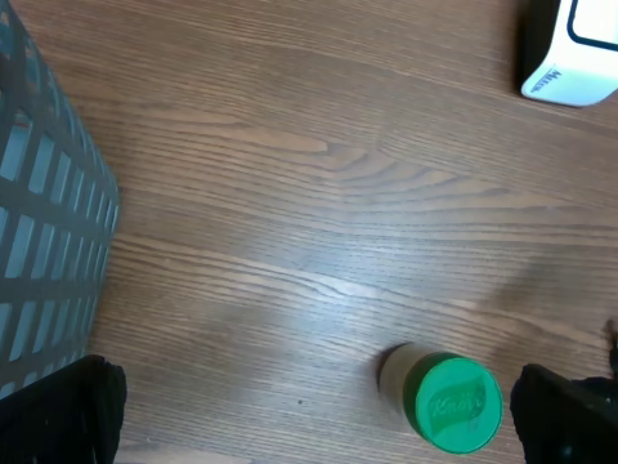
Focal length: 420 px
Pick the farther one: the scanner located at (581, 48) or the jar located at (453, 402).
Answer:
scanner
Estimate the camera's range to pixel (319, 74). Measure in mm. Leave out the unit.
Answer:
403
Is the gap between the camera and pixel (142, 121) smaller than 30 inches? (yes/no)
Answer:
Yes.
